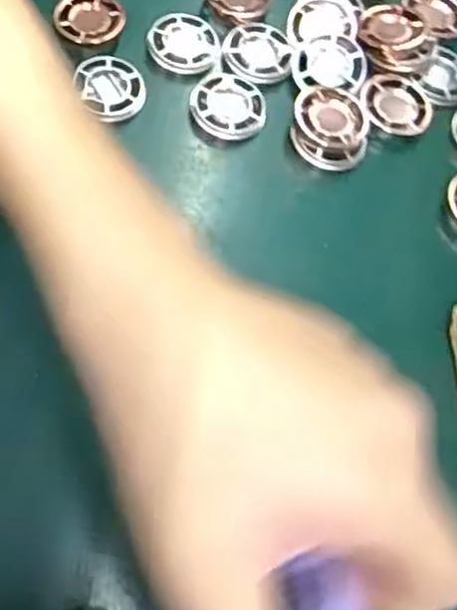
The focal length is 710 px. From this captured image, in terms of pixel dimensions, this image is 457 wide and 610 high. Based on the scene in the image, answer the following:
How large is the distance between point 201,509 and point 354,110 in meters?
0.250

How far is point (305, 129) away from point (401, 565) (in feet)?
0.734

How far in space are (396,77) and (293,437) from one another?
0.268 m

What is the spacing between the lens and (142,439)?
0.203 metres

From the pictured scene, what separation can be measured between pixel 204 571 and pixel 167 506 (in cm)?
1.8

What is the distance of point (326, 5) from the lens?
401mm

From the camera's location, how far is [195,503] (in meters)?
0.199

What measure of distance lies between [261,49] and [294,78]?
26 millimetres

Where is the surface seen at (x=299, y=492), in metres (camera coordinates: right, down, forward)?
(0.017, 0.046, 0.196)

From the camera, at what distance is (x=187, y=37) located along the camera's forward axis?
1.259ft

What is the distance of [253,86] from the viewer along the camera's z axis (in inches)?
14.89

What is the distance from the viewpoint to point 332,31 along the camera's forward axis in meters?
0.391

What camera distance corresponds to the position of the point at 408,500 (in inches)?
8.02

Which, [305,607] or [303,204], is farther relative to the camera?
[303,204]

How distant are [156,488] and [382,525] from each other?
59 millimetres

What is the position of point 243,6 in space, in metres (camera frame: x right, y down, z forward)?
(0.010, -0.176, 0.400)

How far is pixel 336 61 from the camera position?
0.387 meters

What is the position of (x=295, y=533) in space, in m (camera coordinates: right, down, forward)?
(0.016, 0.057, 0.200)

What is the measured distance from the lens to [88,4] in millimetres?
377
